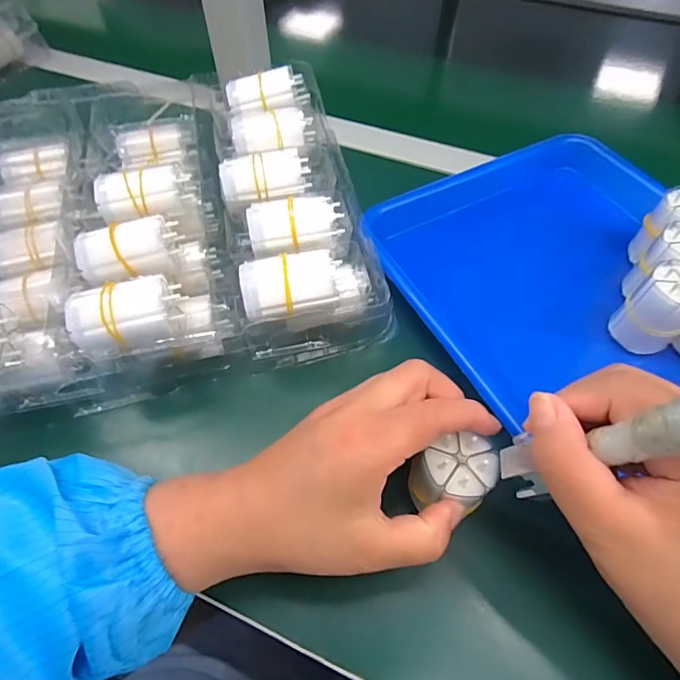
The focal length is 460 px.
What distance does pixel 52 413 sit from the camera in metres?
0.304

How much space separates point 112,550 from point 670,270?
351 mm

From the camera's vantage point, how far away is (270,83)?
390 millimetres

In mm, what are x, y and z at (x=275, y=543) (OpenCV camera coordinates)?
(-30, 93, 212)

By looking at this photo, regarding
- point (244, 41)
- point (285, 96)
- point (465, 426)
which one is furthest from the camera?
point (244, 41)

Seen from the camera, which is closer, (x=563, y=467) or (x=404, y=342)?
(x=563, y=467)

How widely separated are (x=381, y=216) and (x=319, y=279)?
0.106m

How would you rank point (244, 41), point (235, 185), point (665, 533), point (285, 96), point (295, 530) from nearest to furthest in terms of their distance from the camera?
point (665, 533), point (295, 530), point (235, 185), point (285, 96), point (244, 41)

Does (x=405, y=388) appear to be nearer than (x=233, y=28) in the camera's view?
Yes

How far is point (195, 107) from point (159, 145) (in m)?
0.048

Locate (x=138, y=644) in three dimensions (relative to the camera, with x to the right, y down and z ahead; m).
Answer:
(-0.094, 0.141, 0.216)

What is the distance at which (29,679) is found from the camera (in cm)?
20.5

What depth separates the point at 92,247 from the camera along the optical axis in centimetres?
28.9

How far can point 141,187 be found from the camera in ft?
1.057

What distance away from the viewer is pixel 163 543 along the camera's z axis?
0.717ft

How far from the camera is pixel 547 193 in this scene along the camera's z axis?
0.435m

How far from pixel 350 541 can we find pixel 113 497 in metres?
0.120

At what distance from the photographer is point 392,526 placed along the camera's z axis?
0.217 metres

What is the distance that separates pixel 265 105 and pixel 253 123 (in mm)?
41

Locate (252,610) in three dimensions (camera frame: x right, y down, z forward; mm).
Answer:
(-46, 141, 243)

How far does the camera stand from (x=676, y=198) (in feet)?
1.094

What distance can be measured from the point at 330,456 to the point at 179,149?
0.348 metres

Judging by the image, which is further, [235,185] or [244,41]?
[244,41]
